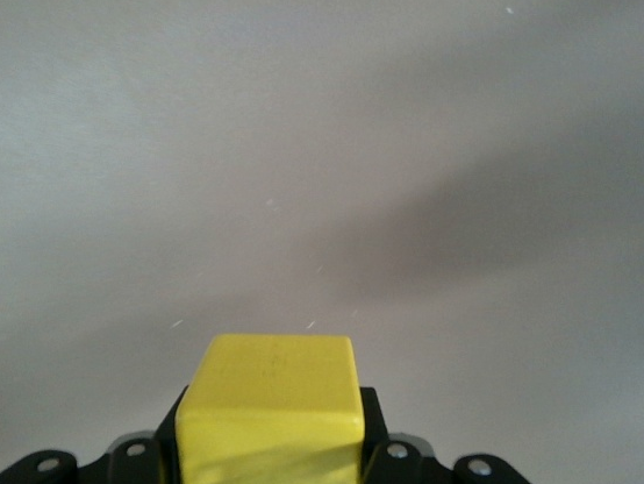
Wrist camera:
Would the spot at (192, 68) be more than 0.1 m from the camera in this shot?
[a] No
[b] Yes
b
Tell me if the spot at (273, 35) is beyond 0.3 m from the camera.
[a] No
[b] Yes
a
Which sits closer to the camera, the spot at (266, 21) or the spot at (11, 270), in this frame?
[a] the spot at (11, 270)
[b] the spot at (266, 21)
b
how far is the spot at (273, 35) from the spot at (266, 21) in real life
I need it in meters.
0.008 m
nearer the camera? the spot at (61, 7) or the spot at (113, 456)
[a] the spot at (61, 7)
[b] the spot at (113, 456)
b
